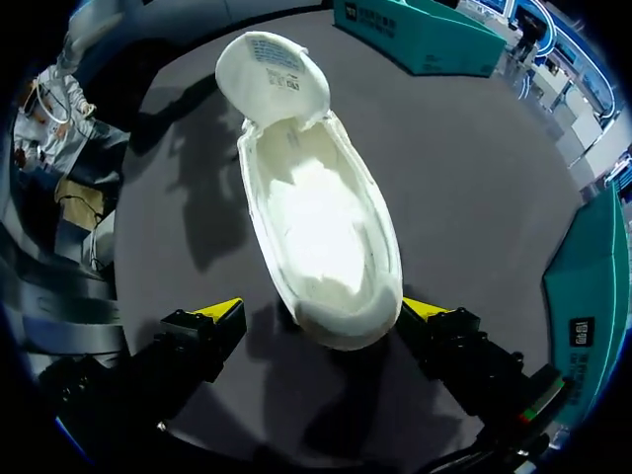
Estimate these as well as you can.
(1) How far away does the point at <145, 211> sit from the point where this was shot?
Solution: Maybe 23.8 centimeters.
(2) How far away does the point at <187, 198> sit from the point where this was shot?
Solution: Looks like 23.7 centimeters.
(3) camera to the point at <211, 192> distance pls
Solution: About 23.6 centimeters from the camera.
